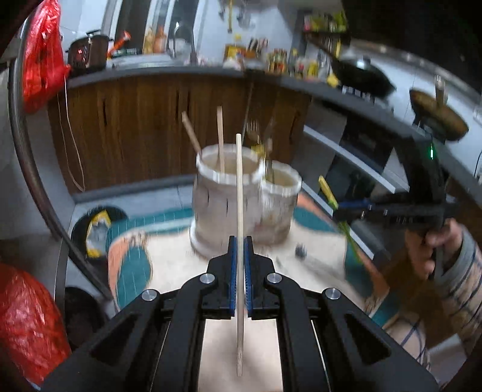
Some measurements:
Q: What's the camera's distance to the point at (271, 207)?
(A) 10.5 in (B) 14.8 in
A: (A) 10.5 in
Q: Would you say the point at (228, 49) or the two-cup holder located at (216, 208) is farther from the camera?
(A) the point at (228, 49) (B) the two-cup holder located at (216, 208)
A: (A) the point at (228, 49)
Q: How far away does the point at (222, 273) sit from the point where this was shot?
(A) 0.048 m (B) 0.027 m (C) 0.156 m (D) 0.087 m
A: (D) 0.087 m
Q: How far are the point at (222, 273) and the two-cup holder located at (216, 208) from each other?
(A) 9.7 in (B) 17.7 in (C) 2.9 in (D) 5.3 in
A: (D) 5.3 in
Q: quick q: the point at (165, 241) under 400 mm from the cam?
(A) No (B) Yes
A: (B) Yes
